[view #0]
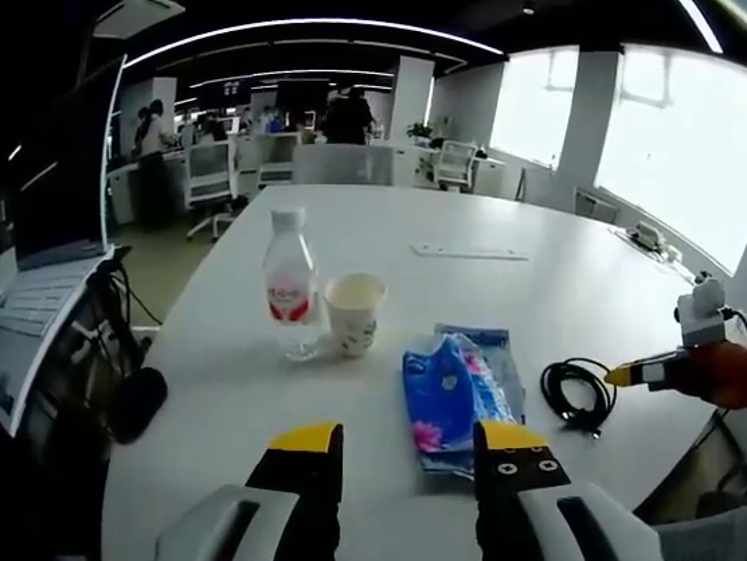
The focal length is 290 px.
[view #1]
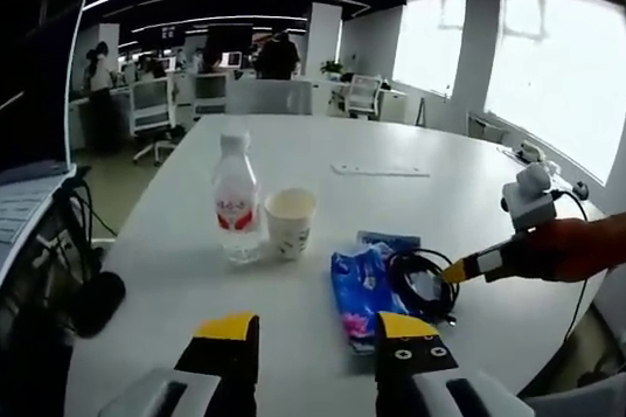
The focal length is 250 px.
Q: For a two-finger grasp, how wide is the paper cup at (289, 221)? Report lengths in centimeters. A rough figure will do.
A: 5 cm.
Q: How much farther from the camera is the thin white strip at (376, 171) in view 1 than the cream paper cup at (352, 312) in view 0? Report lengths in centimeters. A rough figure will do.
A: 34 cm.
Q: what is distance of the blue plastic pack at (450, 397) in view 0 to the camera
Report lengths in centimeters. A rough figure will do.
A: 27 cm.
